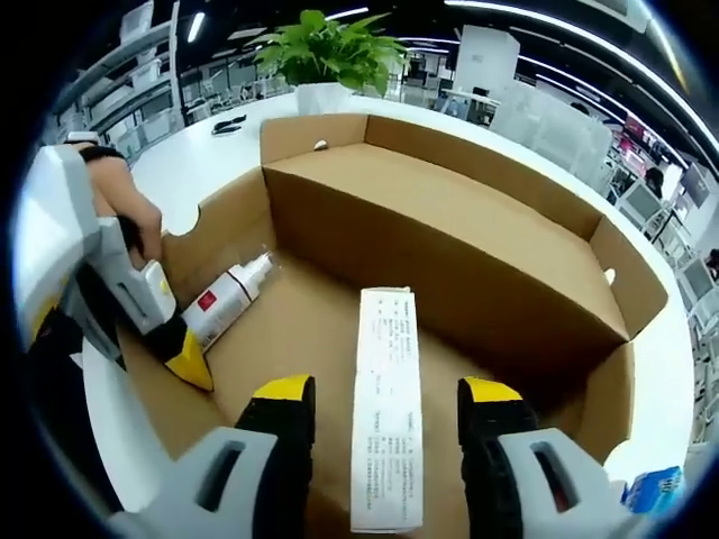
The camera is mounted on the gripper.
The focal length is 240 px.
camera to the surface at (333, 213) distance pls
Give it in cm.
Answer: It's 15.3 centimeters away.
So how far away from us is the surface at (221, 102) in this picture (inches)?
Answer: 124.1 inches.
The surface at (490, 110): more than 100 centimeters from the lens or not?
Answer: Yes
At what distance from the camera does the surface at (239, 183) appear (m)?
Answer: I'd estimate 0.148 meters.
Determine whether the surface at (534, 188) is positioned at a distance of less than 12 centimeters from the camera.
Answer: No
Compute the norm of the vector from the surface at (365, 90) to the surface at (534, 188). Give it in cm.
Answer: About 47.8 centimeters, straight-line.
